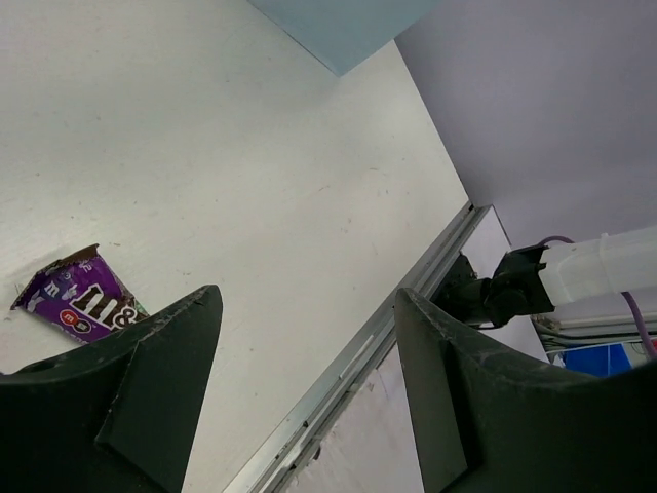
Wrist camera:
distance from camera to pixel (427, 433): 4 inches.
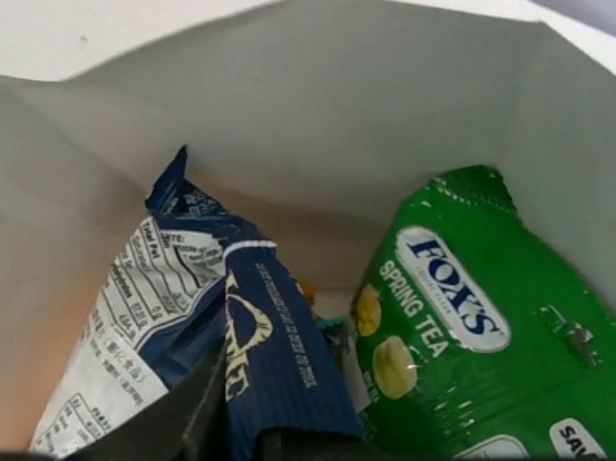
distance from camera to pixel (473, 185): 6 inches.
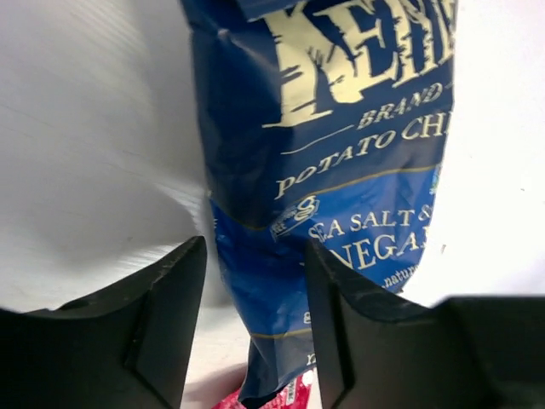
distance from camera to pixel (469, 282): 14 inches.
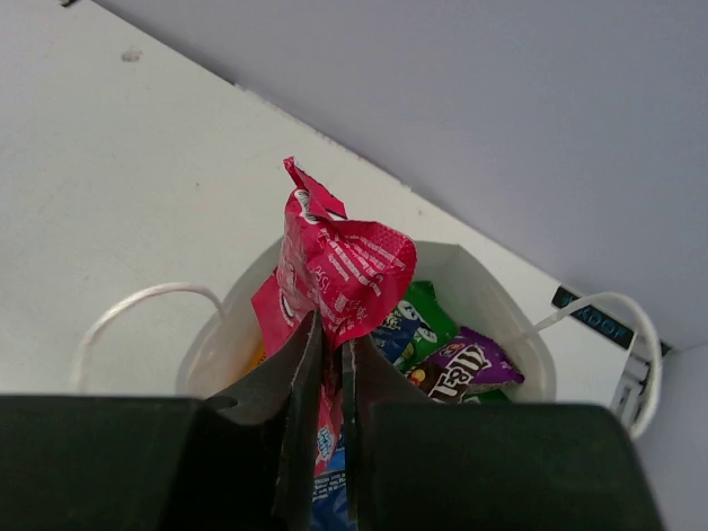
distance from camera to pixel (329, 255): 5 inches.
